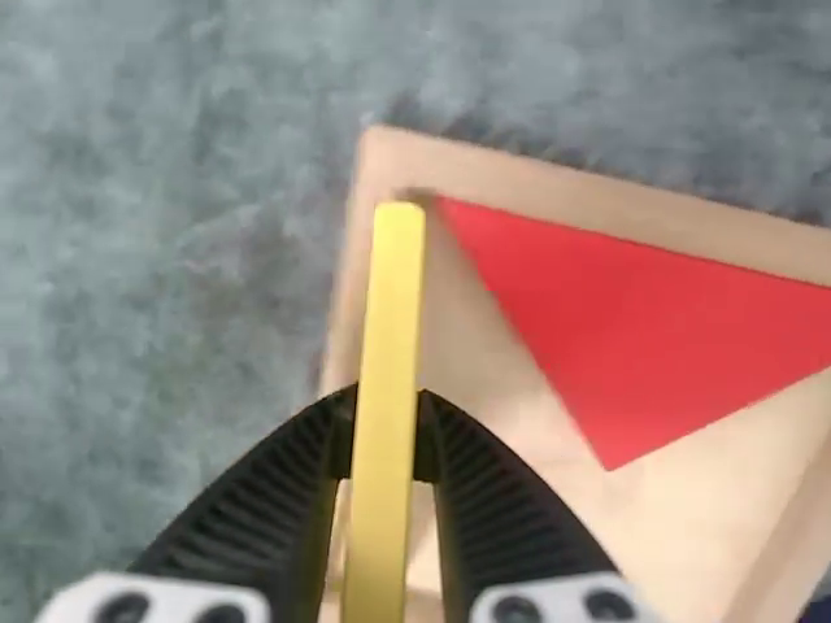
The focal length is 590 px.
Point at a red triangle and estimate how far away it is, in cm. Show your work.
Location: (653, 340)
Opposite edges: (595, 450), (644, 245)
Span in the image = √((644 - 595)² + (450 - 245)²) = 211 px
True span ≈ 4.4 cm
Depth = focal length × true span / span in the image = 590 × 4.4 / 211 = 12.3 cm
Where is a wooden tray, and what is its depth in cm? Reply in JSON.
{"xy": [714, 522], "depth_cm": 13.9}
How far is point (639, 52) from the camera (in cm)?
10.8
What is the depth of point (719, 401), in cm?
11.9
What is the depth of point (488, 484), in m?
0.097
